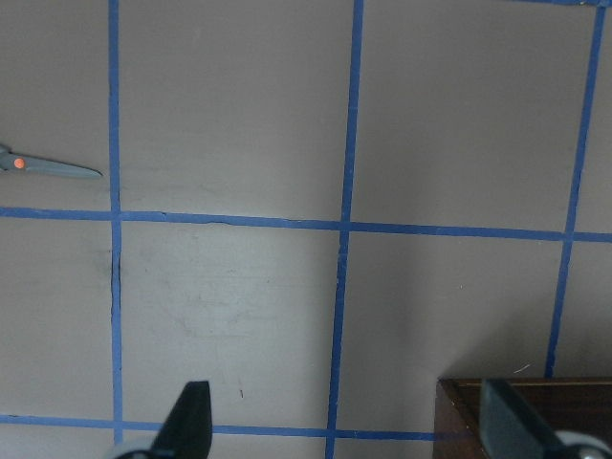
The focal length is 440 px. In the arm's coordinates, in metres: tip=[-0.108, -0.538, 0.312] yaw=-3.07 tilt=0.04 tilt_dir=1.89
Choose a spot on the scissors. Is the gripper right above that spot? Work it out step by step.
Scissors: pixel (11, 162)
Spot straight below the gripper: (317, 243)
Offset right in the picture ≈ -0.312 m
Offset up in the picture ≈ 0.092 m
Picture right, in the arm's axes = (cos(yaw), sin(yaw)) = (cos(-3.07), sin(-3.07)) = (-0.997, -0.072)
Picture up, in the arm's axes = (-sin(yaw), cos(yaw)) = (0.072, -0.997)
Move = offset right × picture right + offset up × picture up = -0.312 × (-0.997, -0.072) + 0.092 × (0.072, -0.997) = (0.318, -0.069) m
Target = tip + move = (-0.108, -0.538) + (0.318, -0.069) = (0.210, -0.607) m
Distance to move = √(0.318² + (-0.069)²) = 0.325 m
Lined up (within 0.02 m)? 0.325 ≥ 0.02, so no
